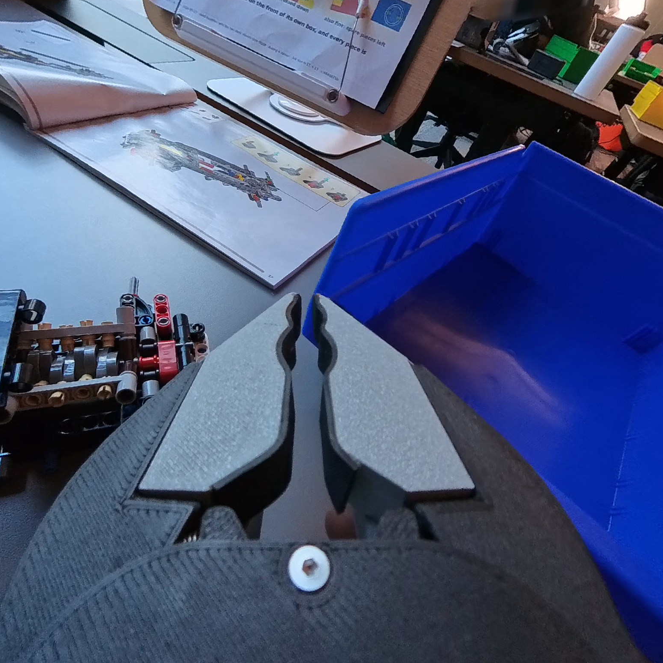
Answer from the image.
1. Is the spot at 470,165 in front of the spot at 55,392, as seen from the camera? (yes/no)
no
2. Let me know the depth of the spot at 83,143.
about 11.3 inches
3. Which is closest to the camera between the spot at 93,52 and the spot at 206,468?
the spot at 206,468
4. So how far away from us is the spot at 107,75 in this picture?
about 14.0 inches
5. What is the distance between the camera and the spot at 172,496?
about 2.4 inches
